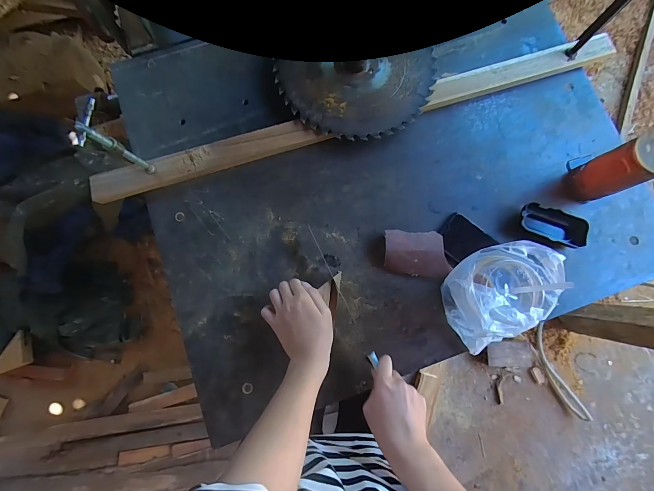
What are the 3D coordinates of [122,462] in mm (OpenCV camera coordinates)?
(-743, 783, 1075)

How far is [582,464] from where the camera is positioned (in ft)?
3.752

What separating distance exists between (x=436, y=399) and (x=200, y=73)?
1.269 m

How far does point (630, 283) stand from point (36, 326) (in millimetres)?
1671

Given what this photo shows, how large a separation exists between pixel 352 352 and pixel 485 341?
205 millimetres

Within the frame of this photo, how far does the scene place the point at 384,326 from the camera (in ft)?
1.601

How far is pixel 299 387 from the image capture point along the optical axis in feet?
1.157

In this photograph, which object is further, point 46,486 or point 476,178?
point 46,486

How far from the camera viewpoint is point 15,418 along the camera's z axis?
107.9 centimetres

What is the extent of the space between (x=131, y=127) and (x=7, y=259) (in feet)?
3.195

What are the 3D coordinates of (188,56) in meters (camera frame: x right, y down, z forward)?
(-0.260, -0.354, 0.554)

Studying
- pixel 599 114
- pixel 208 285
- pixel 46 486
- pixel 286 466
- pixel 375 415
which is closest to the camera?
pixel 286 466

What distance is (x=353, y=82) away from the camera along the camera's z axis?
53.1cm

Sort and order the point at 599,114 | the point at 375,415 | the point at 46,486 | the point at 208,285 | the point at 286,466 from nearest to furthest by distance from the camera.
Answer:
1. the point at 286,466
2. the point at 375,415
3. the point at 208,285
4. the point at 599,114
5. the point at 46,486

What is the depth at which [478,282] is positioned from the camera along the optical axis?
0.377 meters

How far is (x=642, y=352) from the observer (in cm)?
120.9

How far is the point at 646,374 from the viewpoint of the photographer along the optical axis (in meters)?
1.194

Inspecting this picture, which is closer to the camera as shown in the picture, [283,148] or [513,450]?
[283,148]

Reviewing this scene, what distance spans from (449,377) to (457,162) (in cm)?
94.7

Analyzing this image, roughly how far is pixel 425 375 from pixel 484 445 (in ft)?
1.175

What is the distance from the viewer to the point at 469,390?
3.826 ft

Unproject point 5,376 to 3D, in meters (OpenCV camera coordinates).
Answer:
(-1.187, 0.482, 1.091)

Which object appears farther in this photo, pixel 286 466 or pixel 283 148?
pixel 283 148
